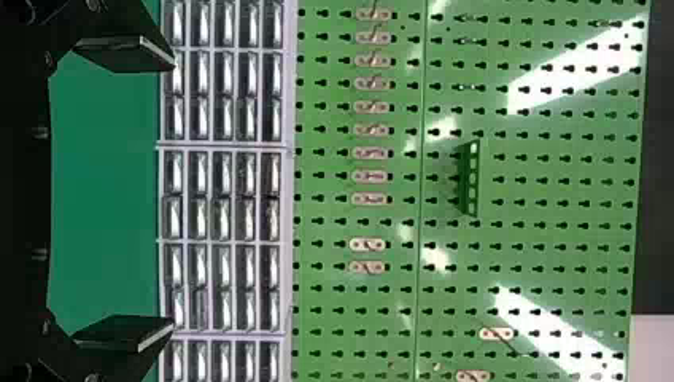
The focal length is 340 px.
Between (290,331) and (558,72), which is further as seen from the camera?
(558,72)

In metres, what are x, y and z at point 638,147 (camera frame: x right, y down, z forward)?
(0.668, -0.104, 0.756)

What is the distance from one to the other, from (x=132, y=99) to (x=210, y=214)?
0.21 m

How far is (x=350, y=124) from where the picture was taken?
746 mm

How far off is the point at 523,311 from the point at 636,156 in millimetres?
427

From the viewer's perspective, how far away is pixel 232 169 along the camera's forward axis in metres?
0.59

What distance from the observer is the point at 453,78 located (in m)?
0.74

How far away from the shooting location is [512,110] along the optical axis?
2.461 ft

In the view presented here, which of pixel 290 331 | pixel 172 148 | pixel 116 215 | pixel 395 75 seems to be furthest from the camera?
pixel 395 75

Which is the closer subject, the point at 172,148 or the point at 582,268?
the point at 172,148

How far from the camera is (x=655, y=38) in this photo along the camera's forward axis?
2.670ft

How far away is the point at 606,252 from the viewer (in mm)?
765

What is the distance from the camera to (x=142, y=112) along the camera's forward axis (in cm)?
53.5

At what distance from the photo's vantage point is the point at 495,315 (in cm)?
76.8

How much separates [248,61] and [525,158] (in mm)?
613

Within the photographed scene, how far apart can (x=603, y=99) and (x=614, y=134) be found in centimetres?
8.2

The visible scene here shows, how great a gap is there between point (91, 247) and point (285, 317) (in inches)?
13.25

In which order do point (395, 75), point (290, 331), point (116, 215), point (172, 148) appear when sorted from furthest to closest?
point (395, 75) → point (290, 331) → point (172, 148) → point (116, 215)

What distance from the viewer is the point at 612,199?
2.493ft

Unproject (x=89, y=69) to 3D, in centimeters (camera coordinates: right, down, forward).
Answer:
(-30.8, -15.4, 42.0)

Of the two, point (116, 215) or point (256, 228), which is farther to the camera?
point (256, 228)

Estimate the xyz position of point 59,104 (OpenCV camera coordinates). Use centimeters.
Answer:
(-30.8, -9.9, 37.5)

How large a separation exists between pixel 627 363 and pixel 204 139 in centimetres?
103.2
